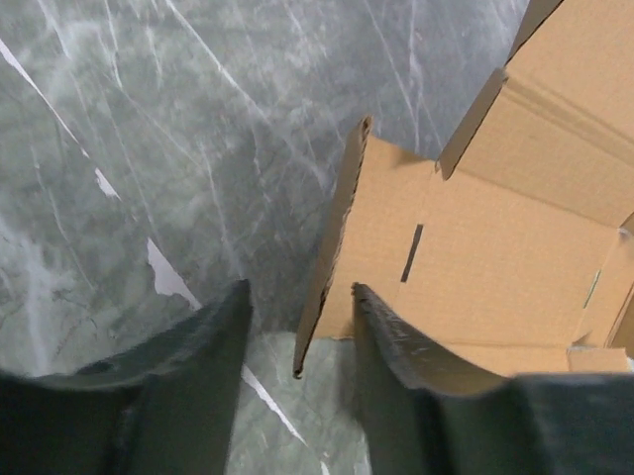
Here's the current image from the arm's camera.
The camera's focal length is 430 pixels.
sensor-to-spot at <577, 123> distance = 21.2 cm
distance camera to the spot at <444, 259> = 21.4 cm
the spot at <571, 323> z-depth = 28.2 cm
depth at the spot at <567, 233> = 25.5 cm
